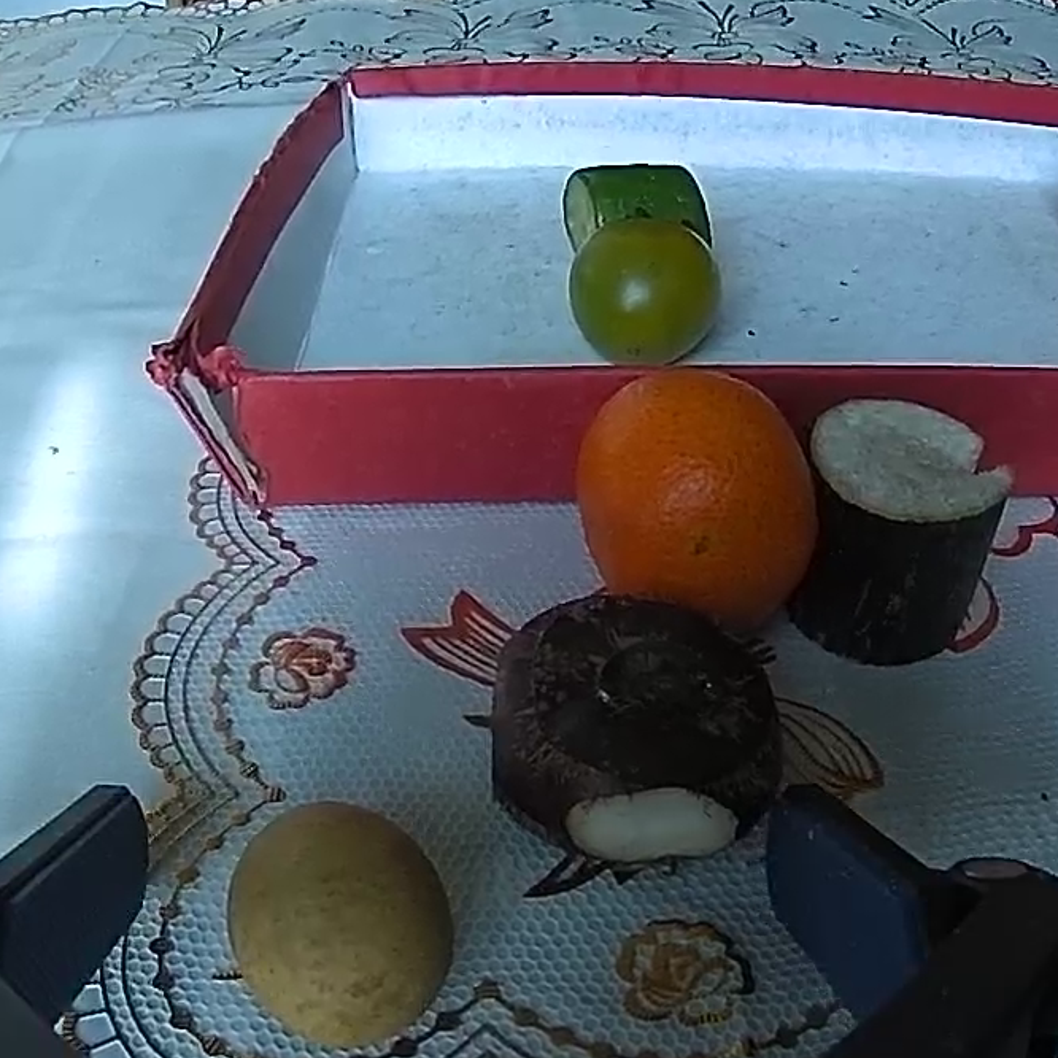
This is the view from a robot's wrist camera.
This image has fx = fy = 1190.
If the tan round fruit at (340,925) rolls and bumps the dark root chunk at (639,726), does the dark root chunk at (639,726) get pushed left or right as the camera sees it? Right
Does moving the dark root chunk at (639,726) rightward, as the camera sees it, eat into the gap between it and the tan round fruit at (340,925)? No
